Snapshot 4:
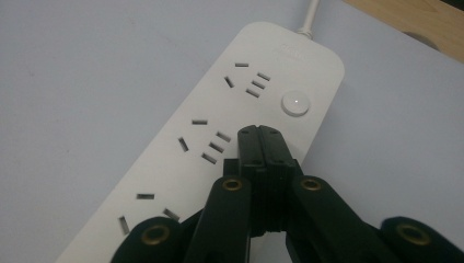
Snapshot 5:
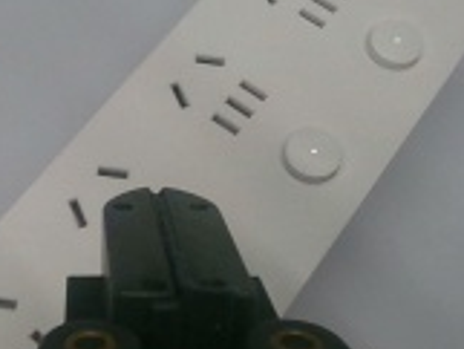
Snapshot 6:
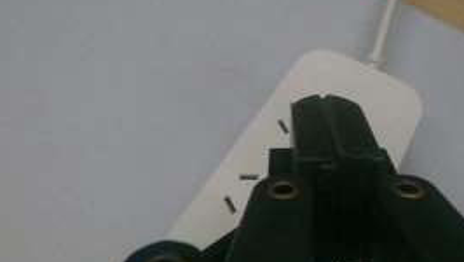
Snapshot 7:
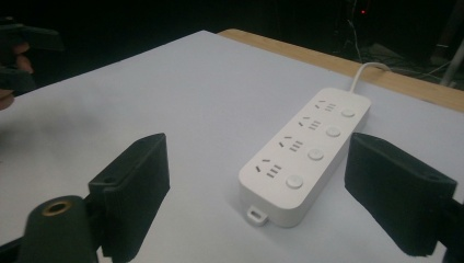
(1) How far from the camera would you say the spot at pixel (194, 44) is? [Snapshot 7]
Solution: ~22.7 inches
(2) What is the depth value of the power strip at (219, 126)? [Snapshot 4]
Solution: ~4.5 inches
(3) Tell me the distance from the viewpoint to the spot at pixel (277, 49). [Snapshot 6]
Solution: ~8.7 inches
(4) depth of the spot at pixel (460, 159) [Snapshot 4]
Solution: ~5.8 inches
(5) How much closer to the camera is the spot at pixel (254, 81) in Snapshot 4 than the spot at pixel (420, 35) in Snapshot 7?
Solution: 42.1 inches
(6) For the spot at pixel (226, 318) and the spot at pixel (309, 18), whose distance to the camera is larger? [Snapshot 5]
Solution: the spot at pixel (309, 18)
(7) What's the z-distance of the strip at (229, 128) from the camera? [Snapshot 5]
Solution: ~6.3 inches
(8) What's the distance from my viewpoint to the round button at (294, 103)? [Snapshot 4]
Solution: ~4.7 inches
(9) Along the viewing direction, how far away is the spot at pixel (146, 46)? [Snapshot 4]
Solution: ~6.6 inches
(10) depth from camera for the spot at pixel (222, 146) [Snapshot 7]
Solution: ~11.8 inches
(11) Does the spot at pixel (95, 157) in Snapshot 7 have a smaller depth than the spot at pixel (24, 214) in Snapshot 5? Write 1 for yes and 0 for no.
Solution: 0
